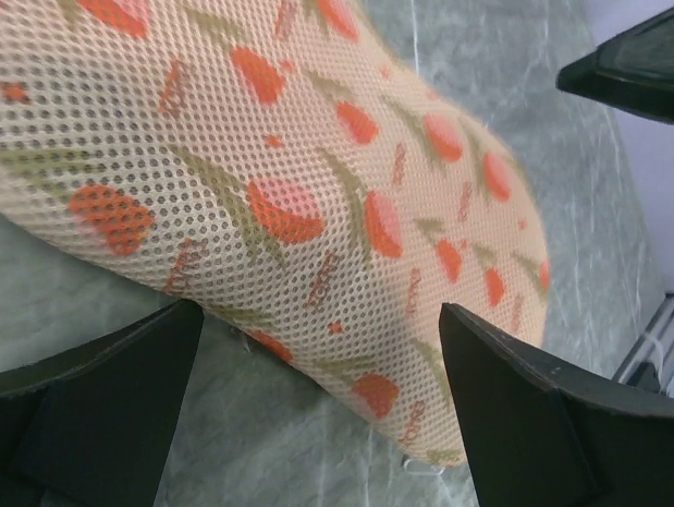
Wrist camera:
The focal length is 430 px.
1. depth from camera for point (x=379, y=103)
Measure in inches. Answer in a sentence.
Point (x=379, y=103) sits 7.7 in from the camera.
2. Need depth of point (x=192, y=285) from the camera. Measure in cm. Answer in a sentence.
Measured from the camera, point (x=192, y=285) is 13.3 cm away.
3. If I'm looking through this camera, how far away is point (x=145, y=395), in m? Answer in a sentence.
Relative to the camera, point (x=145, y=395) sits at a depth of 0.108 m.
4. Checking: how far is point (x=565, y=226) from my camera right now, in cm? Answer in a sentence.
Relative to the camera, point (x=565, y=226) sits at a depth of 40.4 cm.
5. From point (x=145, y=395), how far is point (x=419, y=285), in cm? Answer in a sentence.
The distance of point (x=145, y=395) from point (x=419, y=285) is about 11.8 cm.
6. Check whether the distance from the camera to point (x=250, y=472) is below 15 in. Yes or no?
yes
